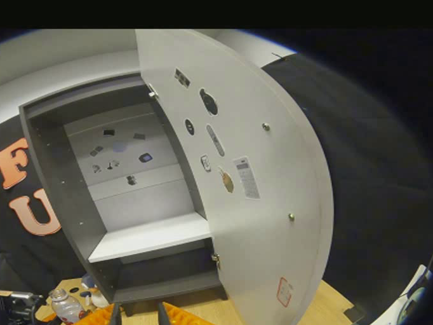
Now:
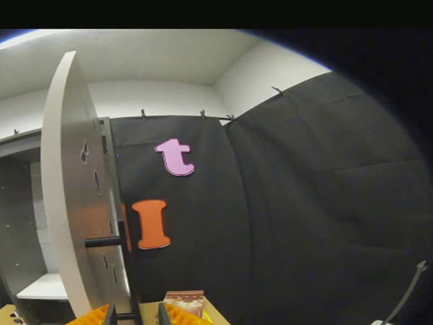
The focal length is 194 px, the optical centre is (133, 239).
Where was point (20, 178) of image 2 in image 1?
[61, 136]
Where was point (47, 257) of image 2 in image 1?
[107, 214]
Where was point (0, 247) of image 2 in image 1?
[61, 208]
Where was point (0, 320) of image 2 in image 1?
[59, 297]
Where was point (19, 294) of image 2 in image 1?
[90, 257]
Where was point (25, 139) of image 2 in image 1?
[65, 95]
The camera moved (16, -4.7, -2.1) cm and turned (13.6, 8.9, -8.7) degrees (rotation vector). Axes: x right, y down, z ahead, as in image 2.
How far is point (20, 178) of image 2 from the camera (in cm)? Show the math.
Same point in image 1: (61, 136)
Lens distortion: too large to triangulate
Depth ≈ 65.0 cm
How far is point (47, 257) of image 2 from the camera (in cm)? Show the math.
Same point in image 1: (107, 214)
Lens distortion: too large to triangulate
Depth ≈ 85.4 cm
